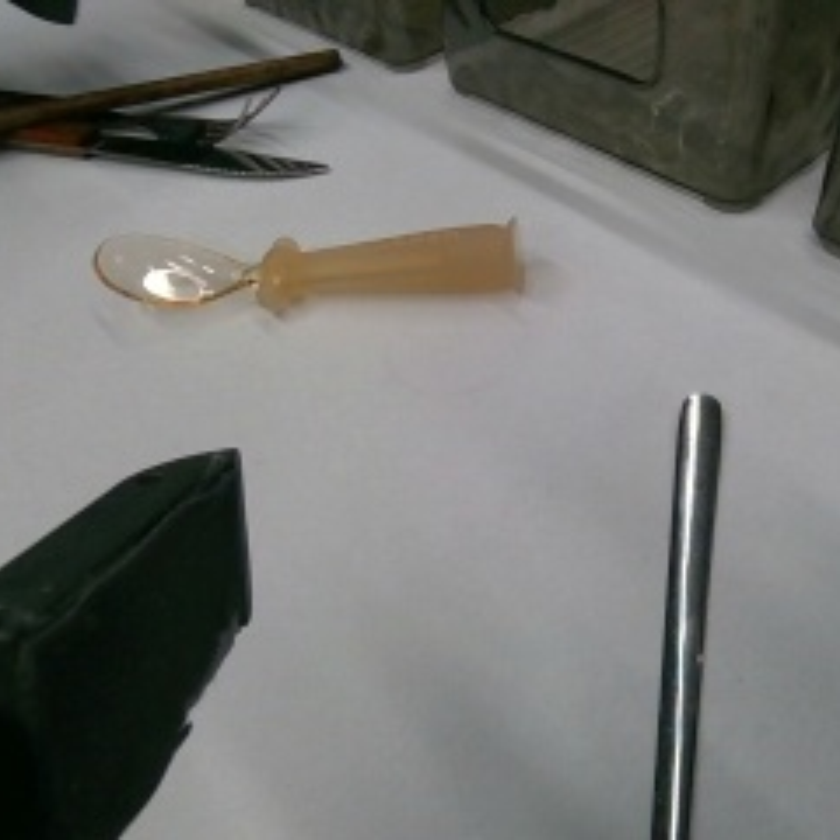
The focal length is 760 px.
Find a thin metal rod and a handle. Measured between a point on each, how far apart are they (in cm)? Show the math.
Thin metal rod: at (701, 428), depth ≈ 18.4 cm
Handle: at (449, 260), depth ≈ 21.9 cm
Gap across the image ≈ 8.0 cm
Depth gap = 21.9 - 18.4 = 3.5 cm
Straight-line distance = sqrt(gap across the image^2 + depth gap^2) = sqrt(8.0^2 + 3.5^2) = 8.7 cm
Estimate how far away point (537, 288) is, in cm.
22.5
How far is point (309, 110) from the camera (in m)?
0.315
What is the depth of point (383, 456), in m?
0.189
